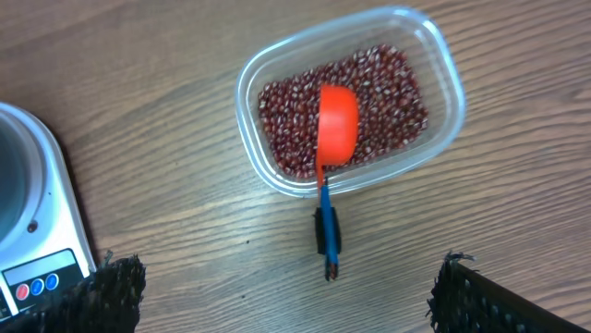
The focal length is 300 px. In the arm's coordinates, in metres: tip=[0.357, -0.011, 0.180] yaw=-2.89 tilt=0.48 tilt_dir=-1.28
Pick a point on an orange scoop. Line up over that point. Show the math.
Orange scoop: pixel (339, 111)
Going straight down, the gripper lands at: (297, 212)
Offset right in the picture ≈ 0.030 m
Offset up in the picture ≈ 0.080 m
Picture right, in the arm's axes = (cos(yaw), sin(yaw)) = (cos(-2.89), sin(-2.89)) = (-0.969, -0.249)
Picture up, in the arm's axes = (-sin(yaw), cos(yaw)) = (0.249, -0.969)
Move = offset right × picture right + offset up × picture up = 0.030 × (-0.969, -0.249) + 0.080 × (0.249, -0.969) = (-0.009, -0.085) m
Target = tip + move = (0.357, -0.011) + (-0.009, -0.085) = (0.348, -0.096) m
Distance to move = √((-0.009)² + (-0.085)²) = 0.085 m
Lined up already (within 0.02 m)? 0.085 ≥ 0.02, so no
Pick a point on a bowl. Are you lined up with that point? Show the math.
Bowl: pixel (397, 26)
Going straight down, the gripper lands at: (297, 212)
Offset right in the picture ≈ 0.075 m
Offset up in the picture ≈ 0.147 m
Picture right, in the arm's axes = (cos(yaw), sin(yaw)) = (cos(-2.89), sin(-2.89)) = (-0.969, -0.249)
Picture up, in the arm's axes = (-sin(yaw), cos(yaw)) = (0.249, -0.969)
Move = offset right × picture right + offset up × picture up = 0.075 × (-0.969, -0.249) + 0.147 × (0.249, -0.969) = (-0.036, -0.161) m
Target = tip + move = (0.357, -0.011) + (-0.036, -0.161) = (0.321, -0.172) m
Distance to move = √((-0.036)² + (-0.161)²) = 0.165 m
Lined up (within 0.02 m)? 0.165 ≥ 0.02, so no
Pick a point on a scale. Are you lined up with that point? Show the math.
Scale: pixel (46, 255)
Going straight down, the gripper lands at: (297, 212)
Offset right in the picture ≈ -0.225 m
Offset up in the picture ≈ -0.039 m
Picture right, in the arm's axes = (cos(yaw), sin(yaw)) = (cos(-2.89), sin(-2.89)) = (-0.969, -0.249)
Picture up, in the arm's axes = (-sin(yaw), cos(yaw)) = (0.249, -0.969)
Move = offset right × picture right + offset up × picture up = -0.225 × (-0.969, -0.249) + (-0.039) × (0.249, -0.969) = (0.208, 0.094) m
Target = tip + move = (0.357, -0.011) + (0.208, 0.094) = (0.565, 0.083) m
Distance to move = √(0.208² + 0.094²) = 0.228 m
Lined up (within 0.02 m)? 0.228 ≥ 0.02, so no
